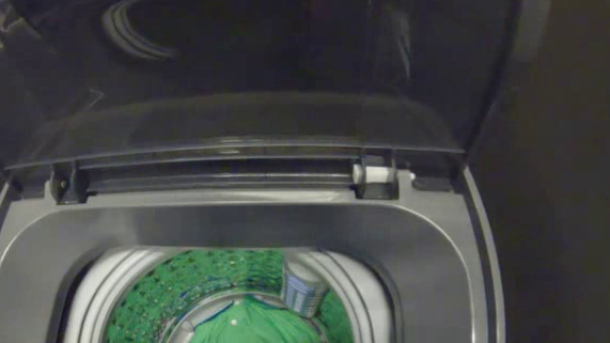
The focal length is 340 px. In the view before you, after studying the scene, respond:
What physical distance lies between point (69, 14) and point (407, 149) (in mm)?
207

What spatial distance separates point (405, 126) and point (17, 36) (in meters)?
0.23

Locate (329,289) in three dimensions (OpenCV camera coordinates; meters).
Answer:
(0.018, 0.082, 0.203)

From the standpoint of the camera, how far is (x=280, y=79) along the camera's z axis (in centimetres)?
18.1

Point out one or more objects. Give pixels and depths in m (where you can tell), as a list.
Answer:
- drum (138,317)
- top-loading washing machine (448,317): 0.168 m

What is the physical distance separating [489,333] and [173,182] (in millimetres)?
223

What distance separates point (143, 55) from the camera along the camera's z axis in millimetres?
157

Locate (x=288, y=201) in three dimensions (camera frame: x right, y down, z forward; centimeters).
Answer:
(-0.9, 1.9, 19.2)

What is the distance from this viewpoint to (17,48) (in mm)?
130

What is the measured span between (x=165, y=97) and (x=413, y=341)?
21.9 cm

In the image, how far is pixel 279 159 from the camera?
0.680 feet

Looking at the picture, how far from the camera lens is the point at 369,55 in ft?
0.56

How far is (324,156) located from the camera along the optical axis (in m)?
0.21

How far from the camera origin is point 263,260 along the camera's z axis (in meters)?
0.21

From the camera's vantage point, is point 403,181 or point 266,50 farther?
point 403,181

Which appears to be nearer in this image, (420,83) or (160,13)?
(160,13)

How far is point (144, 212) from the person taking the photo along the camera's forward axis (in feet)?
0.61
